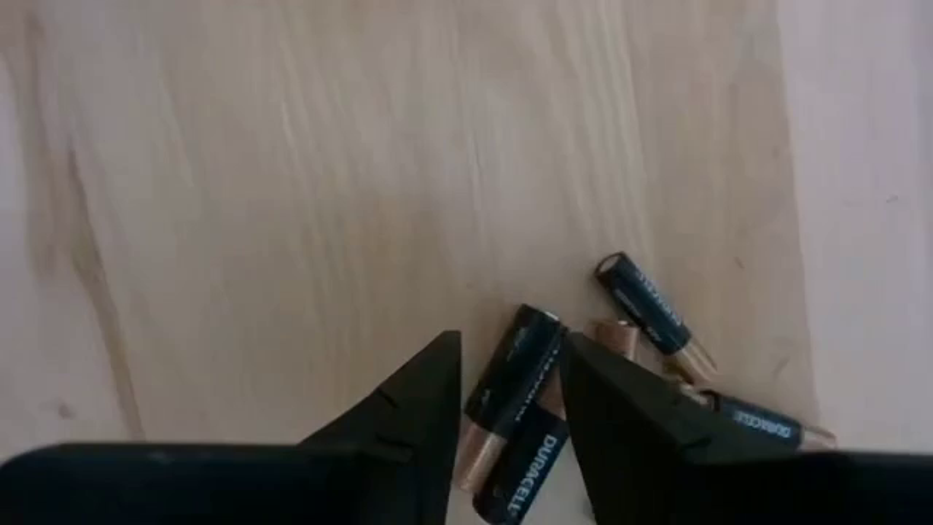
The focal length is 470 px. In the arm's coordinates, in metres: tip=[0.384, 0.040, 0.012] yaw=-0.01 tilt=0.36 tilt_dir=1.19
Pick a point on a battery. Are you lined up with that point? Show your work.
Battery: at (522, 362)
Spot straight below the gripper: (506, 338)
Error right in the image ≈ 0.004 m
Error up in the image ≈ -0.006 m
Image right, in the arm's axes = (cos(yaw), sin(yaw)) = (cos(-0.01), sin(-0.01)) = (1.000, -0.010)
Image up, in the arm's axes = (-sin(yaw), cos(yaw)) = (0.010, 1.000)
Move = error right × image right + error up × image up = 0.004 × (1.000, -0.010) + (-0.006) × (0.010, 1.000) = (0.004, -0.006) m
Target = tip + move = (0.384, 0.040) + (0.004, -0.006) = (0.388, 0.034) m
Length of the move = √(0.004² + (-0.006)²) = 0.007 m
Lined up (within 0.02 m)? 0.007 < 0.02, so yes
